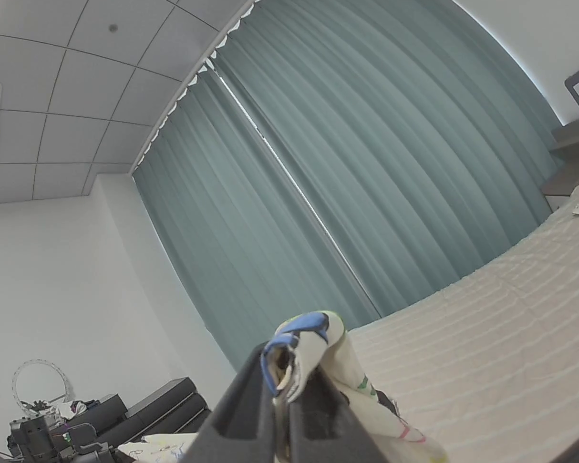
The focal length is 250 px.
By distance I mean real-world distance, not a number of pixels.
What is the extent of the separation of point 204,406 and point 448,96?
3123 mm

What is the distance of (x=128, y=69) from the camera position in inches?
60.53

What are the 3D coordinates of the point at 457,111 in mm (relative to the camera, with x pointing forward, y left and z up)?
(1209, -1011, 691)

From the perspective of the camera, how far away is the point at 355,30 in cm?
134.4

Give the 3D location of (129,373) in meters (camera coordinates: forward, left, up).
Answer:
(1.936, 1.521, -1.403)

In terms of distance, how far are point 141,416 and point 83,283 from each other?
1.404 m

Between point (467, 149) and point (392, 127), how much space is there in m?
0.476

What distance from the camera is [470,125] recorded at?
119.3cm

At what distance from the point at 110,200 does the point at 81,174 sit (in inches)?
18.30

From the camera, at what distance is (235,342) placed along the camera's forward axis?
2.321 metres

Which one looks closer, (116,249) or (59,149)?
(59,149)

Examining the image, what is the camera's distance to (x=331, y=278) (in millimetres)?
1755

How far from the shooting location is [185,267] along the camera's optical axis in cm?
247.5

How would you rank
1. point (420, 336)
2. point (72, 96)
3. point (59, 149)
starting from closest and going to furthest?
point (420, 336) → point (72, 96) → point (59, 149)

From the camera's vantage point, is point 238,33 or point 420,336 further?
point 238,33

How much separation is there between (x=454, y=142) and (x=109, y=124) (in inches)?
111.55

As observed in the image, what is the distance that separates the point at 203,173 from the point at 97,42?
1411 mm

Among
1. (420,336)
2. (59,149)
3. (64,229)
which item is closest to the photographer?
(420,336)

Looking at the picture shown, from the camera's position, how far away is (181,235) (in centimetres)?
242.4

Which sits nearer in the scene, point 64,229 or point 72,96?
point 72,96

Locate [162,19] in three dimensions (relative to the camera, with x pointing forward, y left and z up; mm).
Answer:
(1328, 947, 1596)

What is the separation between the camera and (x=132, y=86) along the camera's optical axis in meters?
1.709

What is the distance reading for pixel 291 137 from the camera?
5.591 feet
